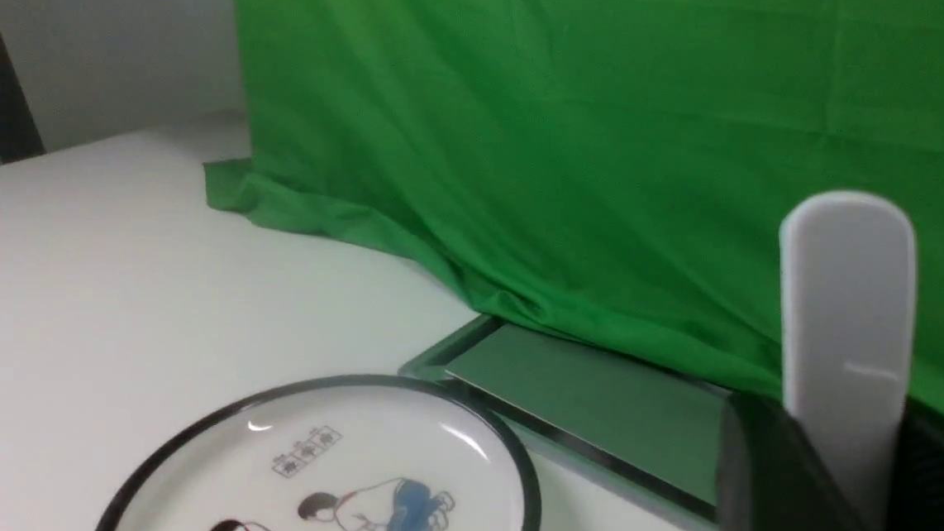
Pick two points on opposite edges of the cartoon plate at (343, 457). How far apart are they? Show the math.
True span ≈ 18.1 cm
Edge pixels: (150, 457), (527, 457)
Span in pixels = 527 - 150 = 377 px
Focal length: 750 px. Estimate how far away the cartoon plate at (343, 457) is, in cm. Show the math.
Distance = focal length · true span / span in pixels = 750 · 18.1 / 377 = 36.0 cm
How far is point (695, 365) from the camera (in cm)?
45.4
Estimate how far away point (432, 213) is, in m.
0.575
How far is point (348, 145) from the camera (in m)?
0.614
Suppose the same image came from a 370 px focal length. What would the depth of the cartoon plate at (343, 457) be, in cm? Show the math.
Distance = focal length · true span / span in pixels = 370 · 18.1 / 377 = 17.8 cm
